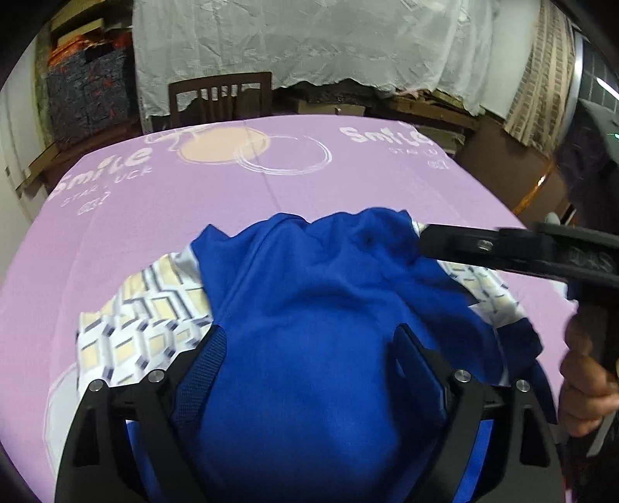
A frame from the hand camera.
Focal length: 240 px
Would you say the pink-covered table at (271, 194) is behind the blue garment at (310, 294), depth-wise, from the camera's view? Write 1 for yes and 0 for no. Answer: 1
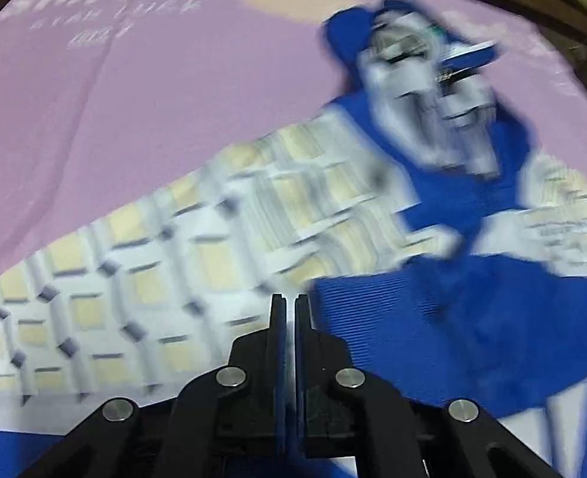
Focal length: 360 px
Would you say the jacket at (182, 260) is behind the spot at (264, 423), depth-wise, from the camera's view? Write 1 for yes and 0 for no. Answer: 1
